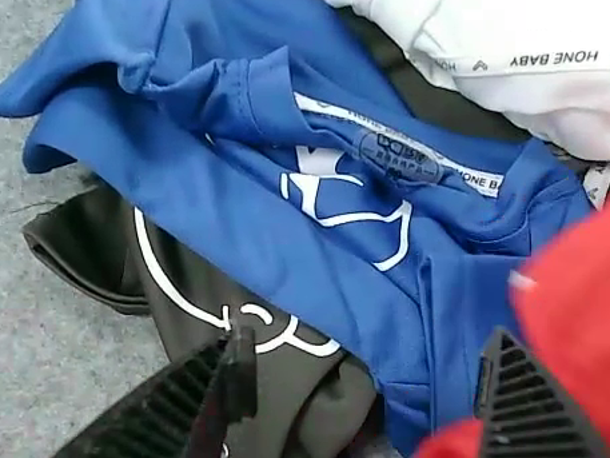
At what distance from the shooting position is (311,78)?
0.242 meters

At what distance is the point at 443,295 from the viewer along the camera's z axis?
0.213 metres

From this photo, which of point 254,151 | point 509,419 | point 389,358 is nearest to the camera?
point 509,419

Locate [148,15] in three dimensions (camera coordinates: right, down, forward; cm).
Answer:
(-6.1, -8.3, 23.7)

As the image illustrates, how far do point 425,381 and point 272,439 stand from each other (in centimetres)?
5.8

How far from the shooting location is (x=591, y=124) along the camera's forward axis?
0.235 metres

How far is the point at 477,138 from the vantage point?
0.253 metres

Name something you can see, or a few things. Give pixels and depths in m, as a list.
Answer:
- blue shirt [266, 191]: 0.235 m

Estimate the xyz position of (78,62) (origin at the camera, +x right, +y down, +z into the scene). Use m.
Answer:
(-0.086, -0.063, 0.228)

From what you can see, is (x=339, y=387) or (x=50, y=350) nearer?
(x=339, y=387)

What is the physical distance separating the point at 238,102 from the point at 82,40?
64mm

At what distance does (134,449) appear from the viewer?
90mm

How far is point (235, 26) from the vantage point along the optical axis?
0.252 metres

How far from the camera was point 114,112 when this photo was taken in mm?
236

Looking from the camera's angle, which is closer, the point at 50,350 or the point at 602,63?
the point at 602,63

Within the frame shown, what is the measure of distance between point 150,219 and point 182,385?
0.453ft

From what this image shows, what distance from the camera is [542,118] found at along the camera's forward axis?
240 mm

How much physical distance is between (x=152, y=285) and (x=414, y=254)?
0.331 feet
